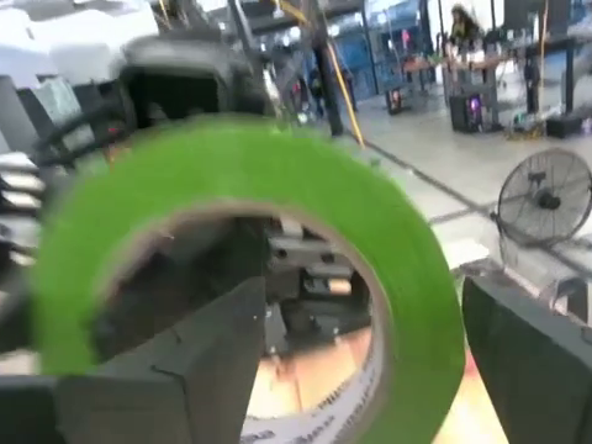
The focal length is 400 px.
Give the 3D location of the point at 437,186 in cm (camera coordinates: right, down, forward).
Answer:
(128.4, -31.8, 353.8)

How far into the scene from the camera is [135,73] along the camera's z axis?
178 mm

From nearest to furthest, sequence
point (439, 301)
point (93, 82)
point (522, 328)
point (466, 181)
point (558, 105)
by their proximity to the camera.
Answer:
point (522, 328)
point (439, 301)
point (466, 181)
point (558, 105)
point (93, 82)

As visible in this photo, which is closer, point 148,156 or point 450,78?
point 148,156

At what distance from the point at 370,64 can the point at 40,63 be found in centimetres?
421.3

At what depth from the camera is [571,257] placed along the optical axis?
81.85 inches

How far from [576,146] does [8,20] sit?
600.3 cm

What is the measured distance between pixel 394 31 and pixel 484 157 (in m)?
2.749

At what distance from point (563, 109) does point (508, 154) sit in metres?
1.036

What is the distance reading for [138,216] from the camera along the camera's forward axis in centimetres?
10.5

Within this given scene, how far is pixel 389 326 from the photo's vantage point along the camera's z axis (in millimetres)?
104

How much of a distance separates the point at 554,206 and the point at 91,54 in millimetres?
5152

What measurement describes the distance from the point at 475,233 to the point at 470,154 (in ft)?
6.156

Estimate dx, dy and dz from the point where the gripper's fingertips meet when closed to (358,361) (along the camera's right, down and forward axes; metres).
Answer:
(0.078, 0.197, 0.503)

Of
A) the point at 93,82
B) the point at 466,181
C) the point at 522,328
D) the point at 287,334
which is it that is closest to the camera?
the point at 522,328

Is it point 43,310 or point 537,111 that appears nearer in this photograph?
point 43,310

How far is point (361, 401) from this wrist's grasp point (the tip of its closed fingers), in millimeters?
32

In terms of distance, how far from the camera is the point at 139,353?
0.065 meters

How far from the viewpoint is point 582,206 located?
81.01 inches

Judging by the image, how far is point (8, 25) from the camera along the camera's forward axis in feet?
14.966

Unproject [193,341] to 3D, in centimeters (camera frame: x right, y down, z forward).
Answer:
(-1.7, 2.0, 7.0)

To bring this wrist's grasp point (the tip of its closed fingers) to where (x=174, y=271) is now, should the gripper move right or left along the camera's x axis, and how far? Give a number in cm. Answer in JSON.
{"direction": "left", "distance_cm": 5.8}

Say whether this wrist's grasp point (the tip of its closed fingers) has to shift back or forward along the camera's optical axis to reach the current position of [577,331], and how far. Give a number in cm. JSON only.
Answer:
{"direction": "back", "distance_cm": 3.9}

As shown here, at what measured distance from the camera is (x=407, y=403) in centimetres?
10.6

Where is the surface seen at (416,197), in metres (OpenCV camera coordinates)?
(1.052, -0.209, 3.417)

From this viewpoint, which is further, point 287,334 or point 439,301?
point 287,334

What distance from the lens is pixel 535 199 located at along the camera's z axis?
6.913ft
